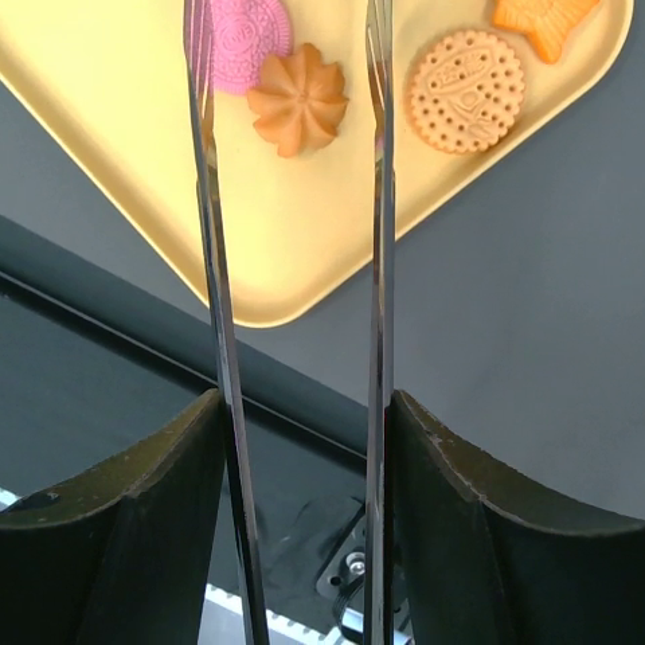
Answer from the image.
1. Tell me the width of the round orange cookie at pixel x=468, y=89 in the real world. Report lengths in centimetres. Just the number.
4.7
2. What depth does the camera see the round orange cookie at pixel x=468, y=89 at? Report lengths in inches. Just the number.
8.4
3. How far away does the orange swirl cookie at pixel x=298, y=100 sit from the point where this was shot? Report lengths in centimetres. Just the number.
21.8
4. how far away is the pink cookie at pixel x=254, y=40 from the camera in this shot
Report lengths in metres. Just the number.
0.219
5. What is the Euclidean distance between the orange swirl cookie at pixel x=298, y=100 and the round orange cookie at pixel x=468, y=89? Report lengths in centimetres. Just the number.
6.9
